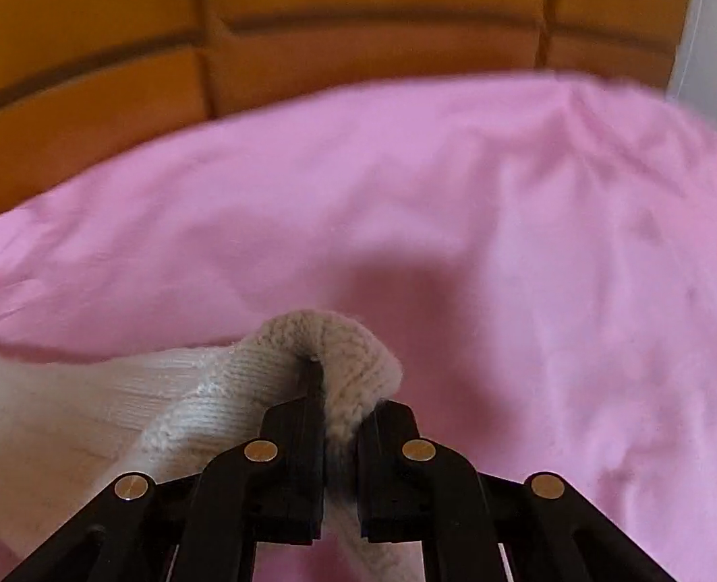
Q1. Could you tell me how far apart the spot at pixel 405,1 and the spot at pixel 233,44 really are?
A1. 164 mm

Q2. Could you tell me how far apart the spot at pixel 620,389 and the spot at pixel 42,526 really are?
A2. 327 mm

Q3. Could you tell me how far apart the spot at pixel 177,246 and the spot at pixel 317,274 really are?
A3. 105 mm

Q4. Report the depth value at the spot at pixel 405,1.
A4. 319 mm

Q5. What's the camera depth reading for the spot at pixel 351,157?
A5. 324 mm

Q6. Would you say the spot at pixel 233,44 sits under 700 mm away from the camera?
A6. Yes

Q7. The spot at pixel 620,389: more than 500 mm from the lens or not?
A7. No

